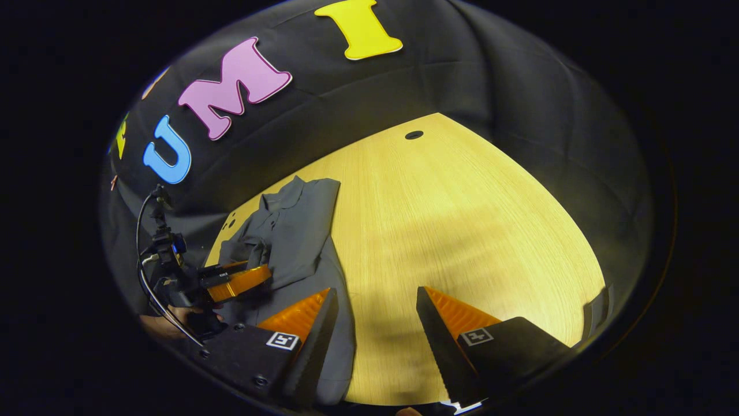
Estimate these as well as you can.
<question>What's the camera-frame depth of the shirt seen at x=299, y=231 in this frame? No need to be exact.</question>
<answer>356mm</answer>
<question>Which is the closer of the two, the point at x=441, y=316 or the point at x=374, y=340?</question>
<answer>the point at x=441, y=316</answer>
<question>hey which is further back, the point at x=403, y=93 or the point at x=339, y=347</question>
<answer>the point at x=403, y=93</answer>
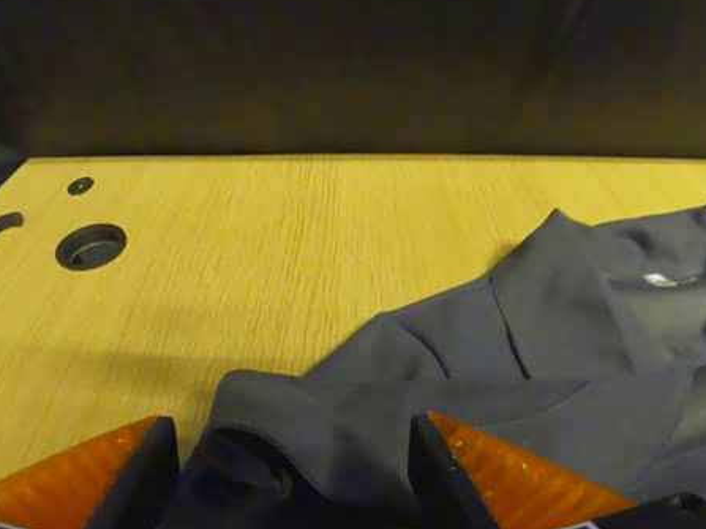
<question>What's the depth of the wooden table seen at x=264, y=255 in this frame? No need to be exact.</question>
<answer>309mm</answer>
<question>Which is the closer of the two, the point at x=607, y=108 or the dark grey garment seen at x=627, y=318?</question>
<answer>the dark grey garment seen at x=627, y=318</answer>
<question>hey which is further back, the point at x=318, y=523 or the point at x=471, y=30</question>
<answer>the point at x=471, y=30</answer>
